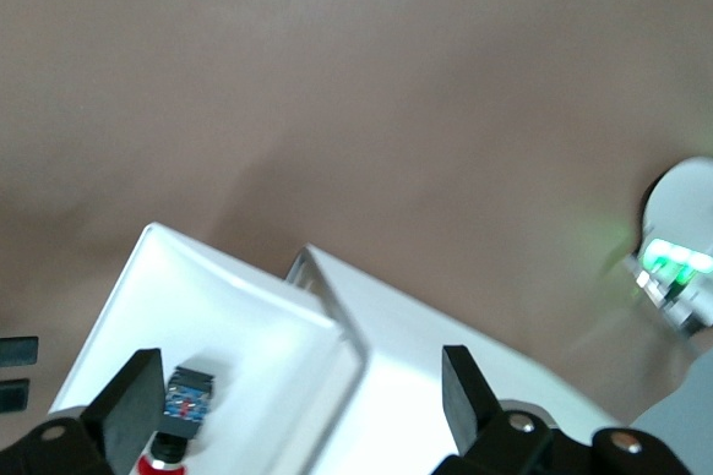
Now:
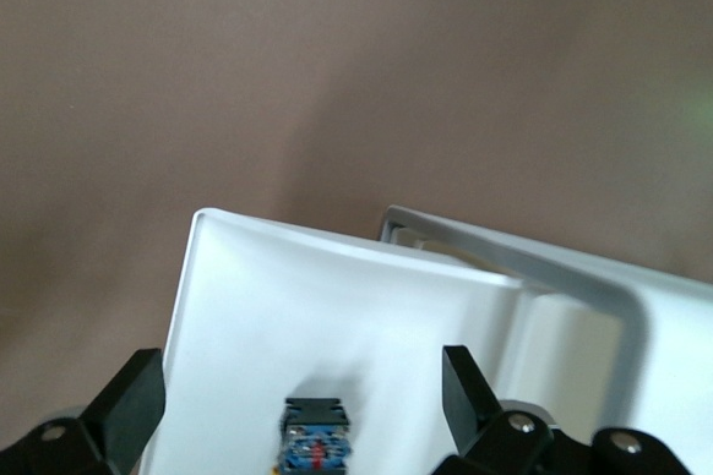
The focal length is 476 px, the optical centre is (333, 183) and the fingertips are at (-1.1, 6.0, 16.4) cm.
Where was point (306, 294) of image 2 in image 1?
[209, 300]
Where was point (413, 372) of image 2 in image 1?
[270, 371]
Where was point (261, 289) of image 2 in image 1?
[178, 289]
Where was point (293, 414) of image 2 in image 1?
[177, 377]
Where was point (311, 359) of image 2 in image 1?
[201, 344]
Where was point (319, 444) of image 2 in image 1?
[189, 401]
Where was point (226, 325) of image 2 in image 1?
[147, 306]
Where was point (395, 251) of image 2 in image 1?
[275, 289]
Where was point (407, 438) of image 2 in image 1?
[255, 414]
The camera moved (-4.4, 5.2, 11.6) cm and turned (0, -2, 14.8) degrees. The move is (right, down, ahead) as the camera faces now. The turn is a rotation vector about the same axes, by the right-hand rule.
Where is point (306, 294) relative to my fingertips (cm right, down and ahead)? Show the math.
Same point in image 1: (209, 300)
Lens distortion: small
With the camera's turn undone = (209, 300) rotated by (0, 2, -14.8) degrees = (260, 325)
Shift in x = 260 - 306 = -46 px
Pixels from centre = 260 - 333 = -73 px
Depth = (focal length × move right - pixels from centre × move ahead) / shift = (476 × (-4.4) - (-73) × 11.6) / (-46) = (-2094.4 - (-846.8)) / (-46) = -1247.6 / (-46) = 27.1 cm
Right of the camera = (x - centre x) × depth / focal length = (306 - 333) × 27.1 / 476 = -1.5 cm
Down from the camera = (y - centre y) × depth / focal length = (294 - 183) × 27.1 / 476 = 6.3 cm
Offset = (right, down, depth) - fingertips = (-1.5, 6.3, 27.1) - (-1.1, 6.0, 16.4) = (-0.4, 0.3, 10.7) cm
Would the fingertips close on that exact spot? no
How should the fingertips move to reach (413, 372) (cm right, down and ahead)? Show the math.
Same point in image 1: (270, 371)
Lens distortion: small
With the camera's turn undone = (270, 371) rotated by (0, 2, -14.8) degrees = (337, 378)
Shift in x = 337 - 413 = -76 px
Pixels from centre = 337 - 333 = 4 px
Depth = (focal length × move right - pixels from centre × move ahead) / shift = (476 × (-4.4) - 4 × 11.6) / (-76) = (-2094.4 - 46.4) / (-76) = -2140.8 / (-76) = 28.2 cm
Right of the camera = (x - centre x) × depth / focal length = (413 - 333) × 28.2 / 476 = 4.7 cm
Down from the camera = (y - centre y) × depth / focal length = (372 - 183) × 28.2 / 476 = 11.2 cm
Offset = (right, down, depth) - fingertips = (4.7, 11.2, 28.2) - (-1.1, 6.0, 16.4) = (5.8, 5.2, 11.8) cm
Would the fingertips close on that exact spot? no
